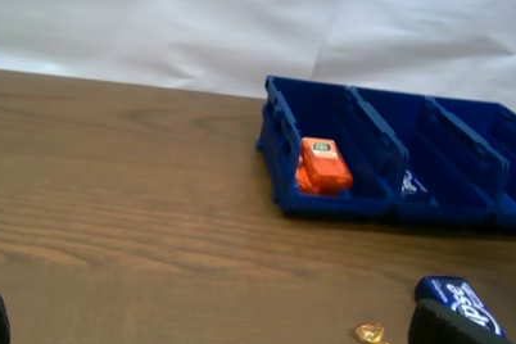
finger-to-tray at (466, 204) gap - 16.3 inches
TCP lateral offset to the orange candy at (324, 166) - 4.5 inches to the right
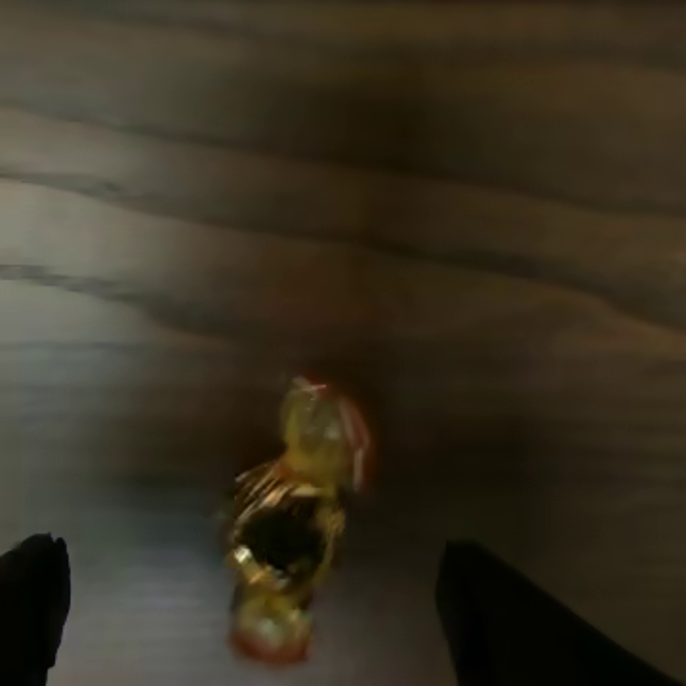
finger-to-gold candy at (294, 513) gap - 1.3 inches
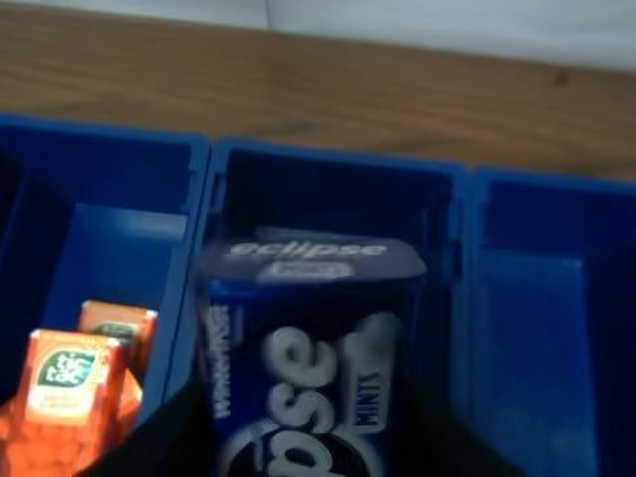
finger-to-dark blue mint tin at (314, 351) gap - 1.1 inches
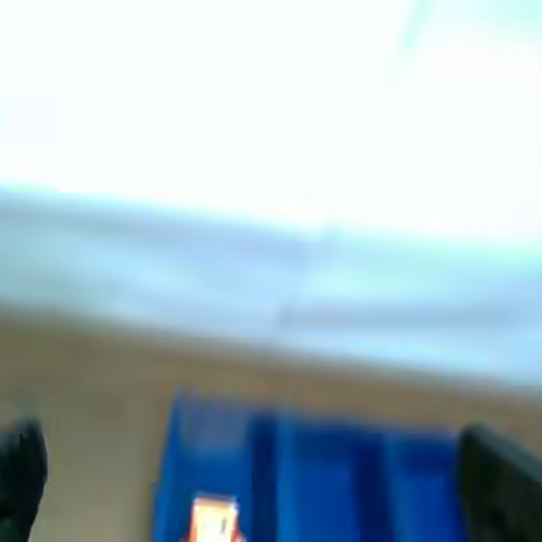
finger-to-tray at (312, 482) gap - 16.9 inches
